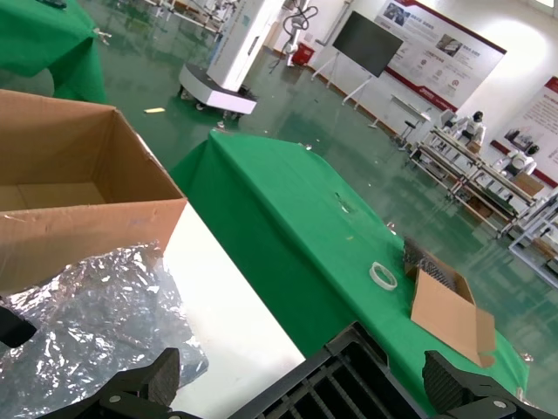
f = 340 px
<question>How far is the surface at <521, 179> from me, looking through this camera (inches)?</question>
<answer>Roughly 213.2 inches</answer>
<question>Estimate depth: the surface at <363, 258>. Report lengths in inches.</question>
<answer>Roughly 41.0 inches</answer>
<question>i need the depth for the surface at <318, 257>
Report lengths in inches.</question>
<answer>Roughly 35.9 inches</answer>
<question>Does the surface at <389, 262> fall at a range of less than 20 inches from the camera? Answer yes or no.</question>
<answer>No</answer>
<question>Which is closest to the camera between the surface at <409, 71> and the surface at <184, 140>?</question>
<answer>The surface at <184, 140></answer>
